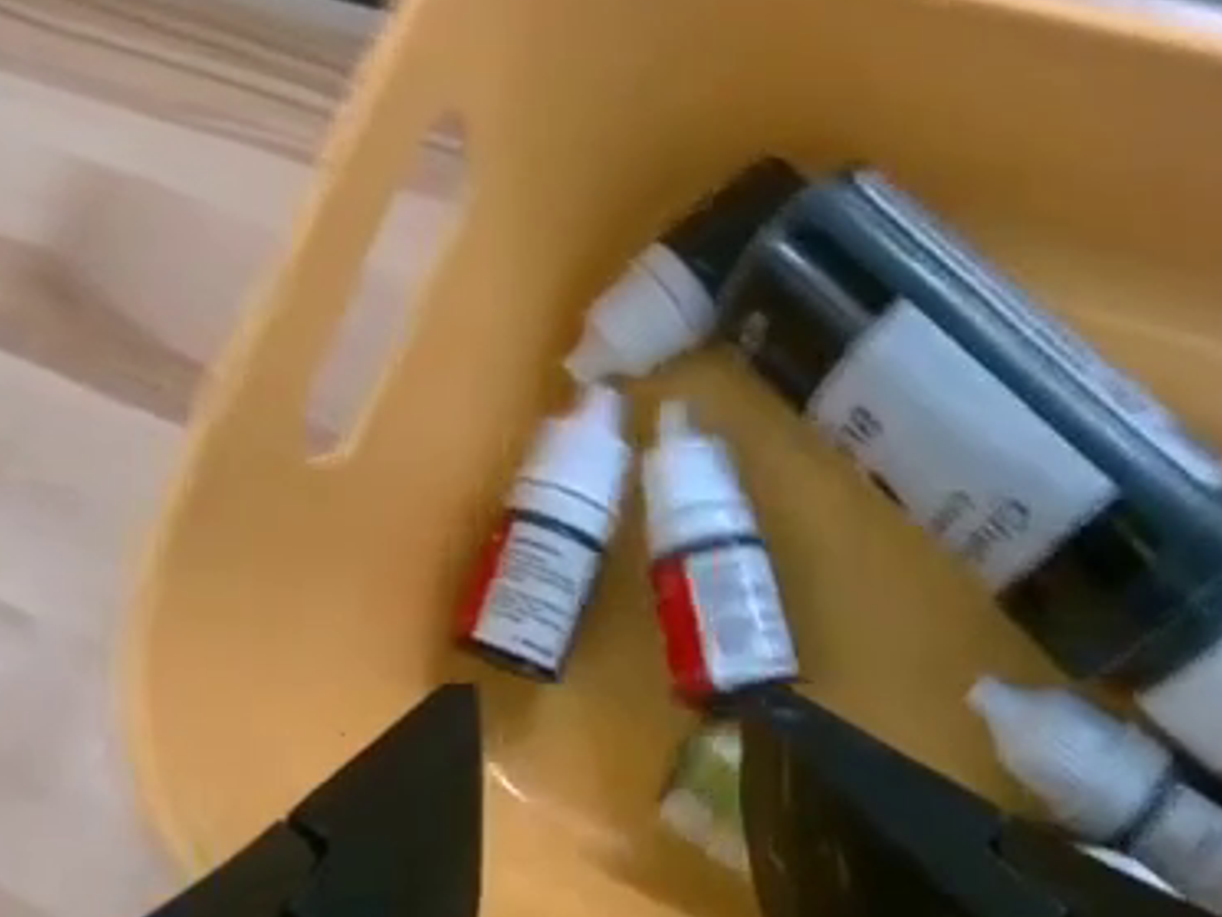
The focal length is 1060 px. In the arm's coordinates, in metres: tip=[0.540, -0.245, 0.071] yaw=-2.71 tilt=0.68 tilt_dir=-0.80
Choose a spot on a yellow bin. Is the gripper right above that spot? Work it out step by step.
Yellow bin: pixel (274, 442)
Going straight down, the gripper lands at: (680, 761)
Gap right in the image ≈ -0.037 m
Gap up in the image ≈ 0.031 m
Image right, in the arm's axes = (cos(yaw), sin(yaw)) = (cos(-2.71), sin(-2.71)) = (-0.908, -0.418)
Image up, in the arm's axes = (-sin(yaw), cos(yaw)) = (0.418, -0.908)
Move = gap right × image right + gap up × image up = -0.037 × (-0.908, -0.418) + 0.031 × (0.418, -0.908) = (0.047, -0.013) m
Target = tip + move = (0.540, -0.245) + (0.047, -0.013) = (0.587, -0.258) m
Length of the move = √(0.047² + (-0.013)²) = 0.049 m
Lined up (within 0.02 m)? 0.049 ≥ 0.02, so no
